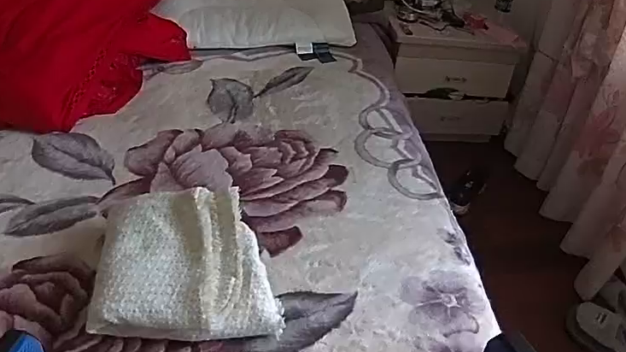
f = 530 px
For the sentence 'the red garment @ (16, 14) is ___ than the white garment @ (182, 273)', which word would give a wrong statement, smaller or bigger?

smaller

To slide the white garment @ (182, 273) toward the centre of the photo, which side of it should I push, left or right?

left

Which half of the frame is the better place to drop a tool that must not touch the red garment @ (16, 14), left or right?

right

If this photo were placed immediately to the left of another photo, would the red garment @ (16, 14) be closer to the join than to this photo's outer edge?

no

